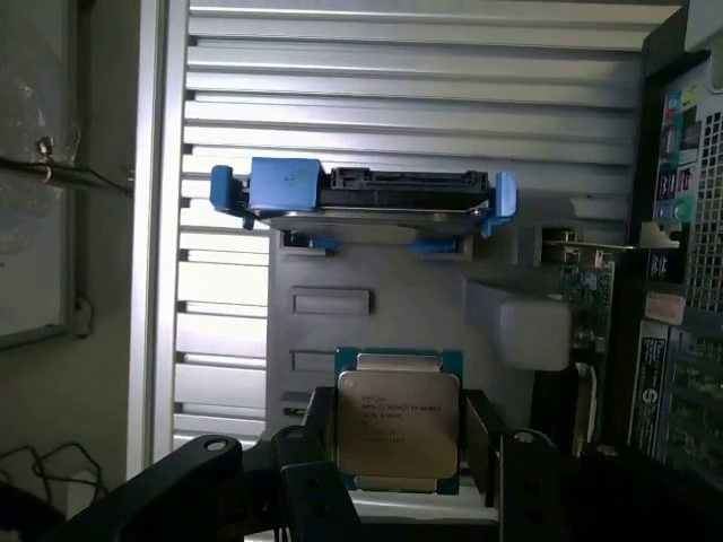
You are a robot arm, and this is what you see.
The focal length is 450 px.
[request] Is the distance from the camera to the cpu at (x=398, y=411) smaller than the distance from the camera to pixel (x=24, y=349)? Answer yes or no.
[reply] Yes
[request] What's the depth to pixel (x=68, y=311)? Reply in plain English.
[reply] The picture puts pixel (x=68, y=311) at a depth of 1118 mm.
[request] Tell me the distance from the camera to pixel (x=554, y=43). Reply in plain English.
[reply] Seen from the camera, pixel (x=554, y=43) lies at a depth of 311 mm.
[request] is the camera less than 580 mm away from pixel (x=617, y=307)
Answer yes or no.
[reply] Yes
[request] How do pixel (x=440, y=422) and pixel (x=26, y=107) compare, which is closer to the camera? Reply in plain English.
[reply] Comparing how far pixel (x=440, y=422) and pixel (x=26, y=107) are from the camera, the nearer is pixel (x=440, y=422).
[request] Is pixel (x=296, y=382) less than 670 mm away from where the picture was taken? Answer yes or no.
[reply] Yes
